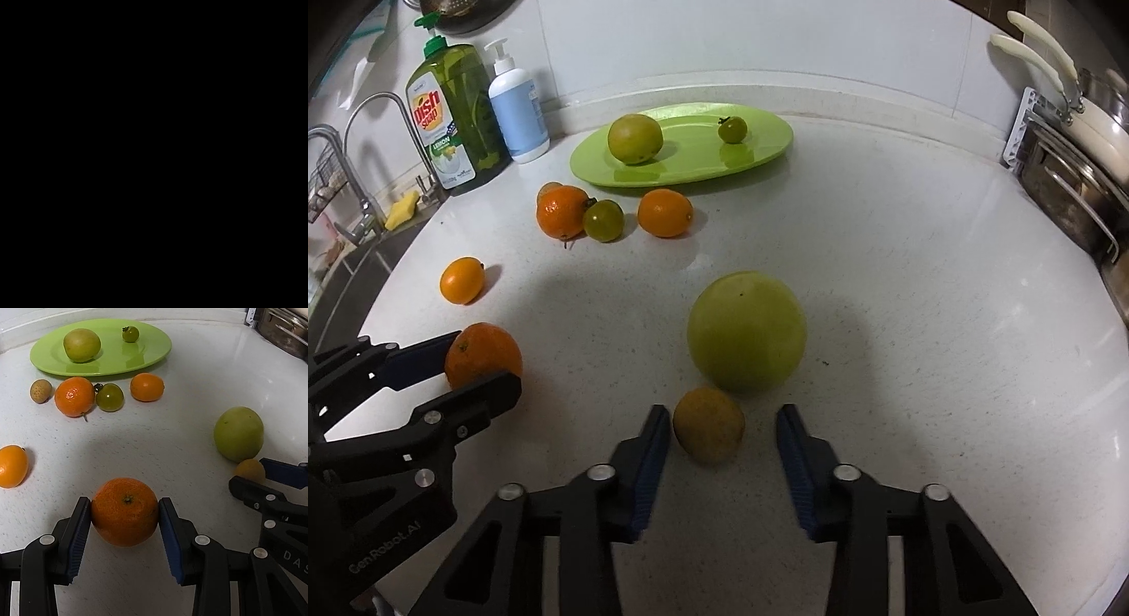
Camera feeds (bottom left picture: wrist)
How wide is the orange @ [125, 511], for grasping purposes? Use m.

The orange @ [125, 511] is roughly 0.037 meters across.

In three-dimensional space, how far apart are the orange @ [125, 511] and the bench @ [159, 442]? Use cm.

The straight-line distance between the orange @ [125, 511] and the bench @ [159, 442] is 9.9 centimeters.

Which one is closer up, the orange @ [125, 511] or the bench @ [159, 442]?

In this photo, of the orange @ [125, 511] and the bench @ [159, 442], the one closer to the camera is the orange.

